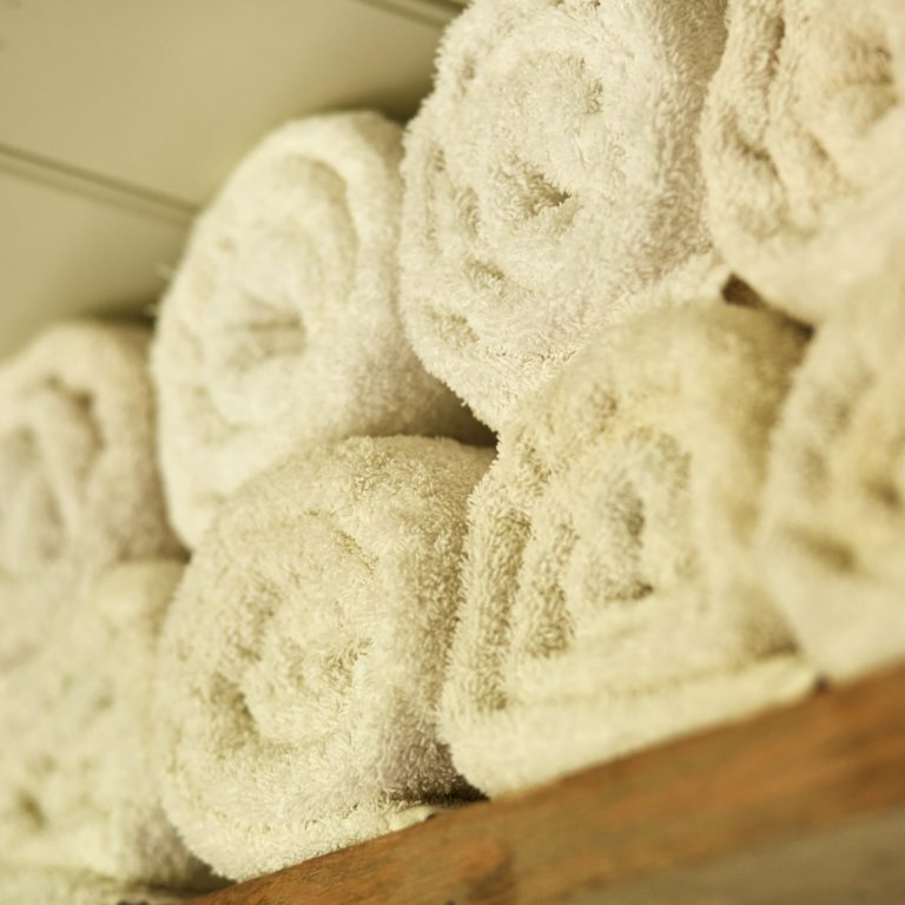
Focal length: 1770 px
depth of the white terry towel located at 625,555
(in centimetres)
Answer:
about 44.4 centimetres
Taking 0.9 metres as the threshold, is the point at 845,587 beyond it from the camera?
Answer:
no
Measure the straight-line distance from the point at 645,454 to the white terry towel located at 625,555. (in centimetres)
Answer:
about 2.6 centimetres
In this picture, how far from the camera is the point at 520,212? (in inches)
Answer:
about 20.6 inches
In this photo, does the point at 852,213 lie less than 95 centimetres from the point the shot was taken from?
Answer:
yes
